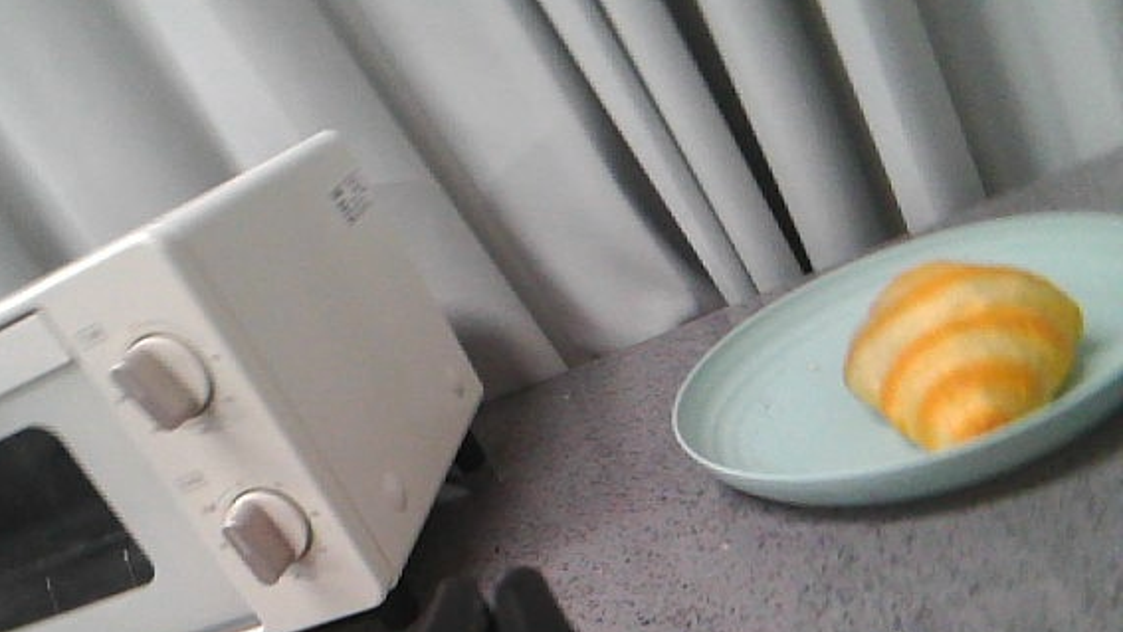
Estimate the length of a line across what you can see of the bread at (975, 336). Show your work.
Real size ~ 7.3 cm
Endpoints: (897, 431), (1030, 271)
Size in pixels = sqrt((1030 - 897)**2 + (431 - 271)**2) = 208 px
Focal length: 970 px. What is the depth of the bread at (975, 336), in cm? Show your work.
Depth = focal length * real size / size in pixels = 970 * 7.3 / 208 = 34.0 cm
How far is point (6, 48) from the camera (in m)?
0.616
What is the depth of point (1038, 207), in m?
0.513
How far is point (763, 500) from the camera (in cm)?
39.0
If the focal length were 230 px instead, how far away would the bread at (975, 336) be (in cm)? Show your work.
Depth = focal length * real size / size in pixels = 230 * 7.3 / 208 = 8.1 cm
